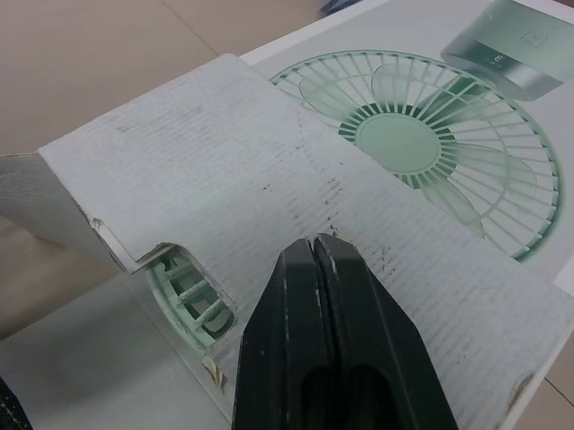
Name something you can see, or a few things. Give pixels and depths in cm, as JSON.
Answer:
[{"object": "mint ribbed plastic fan", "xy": [183, 293], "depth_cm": 10.4}]

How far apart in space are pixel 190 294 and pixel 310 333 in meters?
0.049

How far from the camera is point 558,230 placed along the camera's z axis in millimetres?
115

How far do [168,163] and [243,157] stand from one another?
2.4 cm

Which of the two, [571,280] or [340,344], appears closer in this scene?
[340,344]

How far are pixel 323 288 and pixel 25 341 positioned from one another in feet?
0.469

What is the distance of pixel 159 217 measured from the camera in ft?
0.358

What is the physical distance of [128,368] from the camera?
15.0 centimetres

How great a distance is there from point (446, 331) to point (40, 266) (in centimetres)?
17.4

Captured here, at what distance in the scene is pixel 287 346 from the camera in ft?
0.204

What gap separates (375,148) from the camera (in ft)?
0.430

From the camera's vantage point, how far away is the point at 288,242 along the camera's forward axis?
10.7 cm

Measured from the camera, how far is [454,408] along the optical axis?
3.24 inches

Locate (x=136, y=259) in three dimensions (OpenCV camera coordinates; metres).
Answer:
(-0.041, 0.012, 0.101)

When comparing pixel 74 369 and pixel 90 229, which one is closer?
pixel 90 229

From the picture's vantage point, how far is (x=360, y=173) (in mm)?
121

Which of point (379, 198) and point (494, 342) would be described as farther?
point (379, 198)

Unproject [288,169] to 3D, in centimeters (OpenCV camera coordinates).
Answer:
(0.1, -1.4, 12.3)
